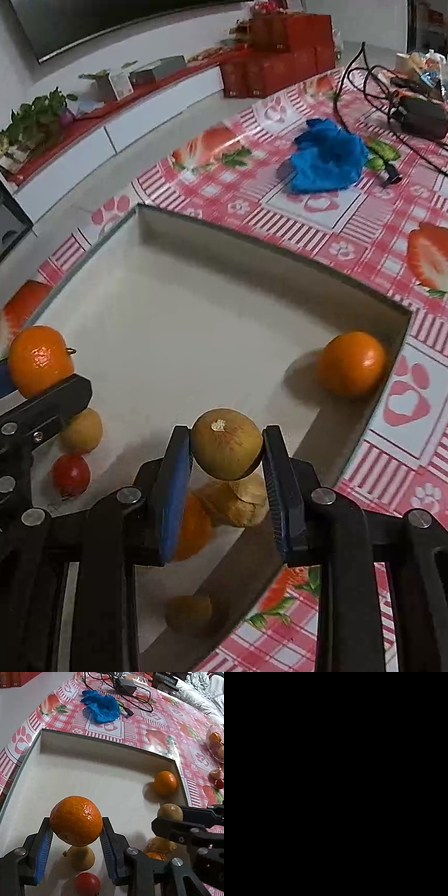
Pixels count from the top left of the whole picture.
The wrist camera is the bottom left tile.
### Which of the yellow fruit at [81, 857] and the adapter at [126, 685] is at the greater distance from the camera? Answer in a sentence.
Measured from the camera, the farther of the yellow fruit at [81, 857] and the adapter at [126, 685] is the adapter.

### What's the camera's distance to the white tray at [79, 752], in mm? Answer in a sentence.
The white tray at [79, 752] appears at a camera distance of 214 mm.

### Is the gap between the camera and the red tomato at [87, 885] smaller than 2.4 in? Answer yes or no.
no

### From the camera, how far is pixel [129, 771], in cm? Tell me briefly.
Pixel [129, 771] lies at roughly 22.9 cm from the camera.

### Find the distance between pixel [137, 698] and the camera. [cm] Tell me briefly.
The range from the camera to pixel [137, 698] is 42.8 cm.

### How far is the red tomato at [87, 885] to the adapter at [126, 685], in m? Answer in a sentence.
The 3D distance between the red tomato at [87, 885] and the adapter at [126, 685] comes to 0.485 m.

